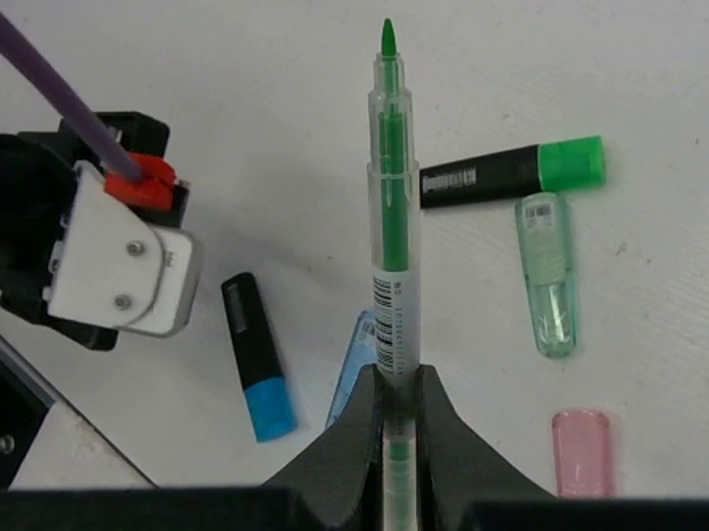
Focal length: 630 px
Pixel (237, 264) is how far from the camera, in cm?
42.3 centimeters
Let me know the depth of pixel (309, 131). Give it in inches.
16.5 inches
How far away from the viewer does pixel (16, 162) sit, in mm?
276 millimeters
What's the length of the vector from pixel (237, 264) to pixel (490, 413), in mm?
194 millimeters
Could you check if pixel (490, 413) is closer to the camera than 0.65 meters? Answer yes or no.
yes
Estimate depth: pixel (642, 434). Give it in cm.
28.8 centimeters
